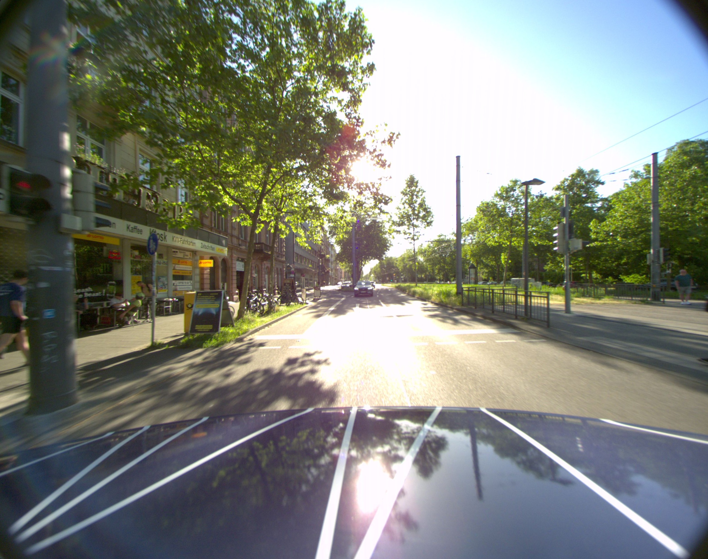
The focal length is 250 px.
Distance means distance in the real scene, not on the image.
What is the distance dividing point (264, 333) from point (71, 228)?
572 centimetres

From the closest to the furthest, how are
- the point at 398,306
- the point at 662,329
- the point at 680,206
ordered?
the point at 662,329
the point at 398,306
the point at 680,206

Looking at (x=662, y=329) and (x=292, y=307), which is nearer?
(x=662, y=329)

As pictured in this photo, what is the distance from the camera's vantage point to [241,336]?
24.7 feet

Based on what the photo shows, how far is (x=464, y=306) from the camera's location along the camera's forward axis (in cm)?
1291

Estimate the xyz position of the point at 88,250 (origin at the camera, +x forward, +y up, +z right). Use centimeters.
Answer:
(1448, 183, -1555)

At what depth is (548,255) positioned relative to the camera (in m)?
35.9

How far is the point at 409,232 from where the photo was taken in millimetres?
30916

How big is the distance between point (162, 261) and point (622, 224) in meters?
35.8

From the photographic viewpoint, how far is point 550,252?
36.1 metres

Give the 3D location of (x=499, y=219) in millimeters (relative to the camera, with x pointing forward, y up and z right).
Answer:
(26348, 6597, 15270)

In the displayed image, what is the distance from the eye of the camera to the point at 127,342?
288 inches

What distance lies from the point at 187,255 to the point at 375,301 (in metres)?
14.5

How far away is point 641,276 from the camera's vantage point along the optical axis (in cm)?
3984

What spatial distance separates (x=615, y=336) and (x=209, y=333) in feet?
36.6

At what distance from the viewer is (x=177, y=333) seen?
874 centimetres

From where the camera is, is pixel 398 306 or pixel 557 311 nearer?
pixel 557 311

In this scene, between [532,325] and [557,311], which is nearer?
[532,325]

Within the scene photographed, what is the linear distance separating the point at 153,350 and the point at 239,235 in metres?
15.5

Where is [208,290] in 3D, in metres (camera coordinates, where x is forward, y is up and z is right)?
(15.85, -0.50, -9.34)

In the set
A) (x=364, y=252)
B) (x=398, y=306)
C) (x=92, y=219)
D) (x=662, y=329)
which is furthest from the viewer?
(x=364, y=252)

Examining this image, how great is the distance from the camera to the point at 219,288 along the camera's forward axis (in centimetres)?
1734

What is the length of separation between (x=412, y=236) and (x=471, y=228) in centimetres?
2788
